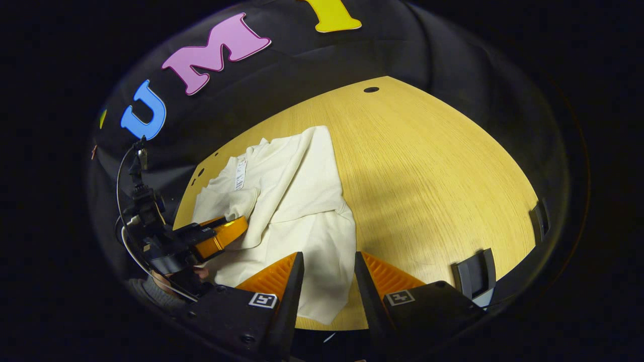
1. Quick one: depth of the spot at pixel (373, 158) (centimeters)?
27.7
2. Tell me the distance between the spot at pixel (461, 175) and the spot at pixel (252, 258). (in centimeters)
39.1
3. Where along the depth axis is the spot at pixel (413, 123), counting from the camera (centimeters)?
28.6
